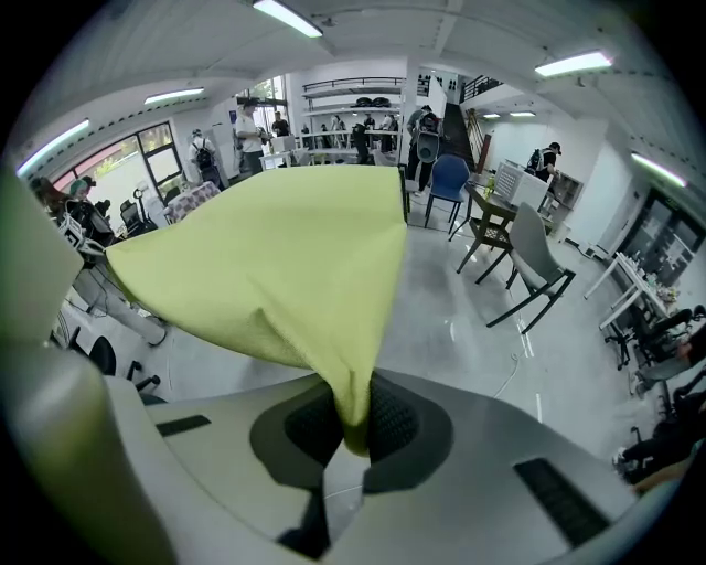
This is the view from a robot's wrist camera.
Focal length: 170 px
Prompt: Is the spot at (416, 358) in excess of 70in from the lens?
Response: No

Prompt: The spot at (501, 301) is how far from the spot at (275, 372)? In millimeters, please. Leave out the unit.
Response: 1992

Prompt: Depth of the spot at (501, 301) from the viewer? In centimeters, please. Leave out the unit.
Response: 131.2

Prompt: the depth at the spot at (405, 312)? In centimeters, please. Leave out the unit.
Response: 127.1

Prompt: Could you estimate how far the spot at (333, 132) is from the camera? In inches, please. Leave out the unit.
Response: 116.5

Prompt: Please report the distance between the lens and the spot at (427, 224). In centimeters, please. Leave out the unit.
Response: 219.5

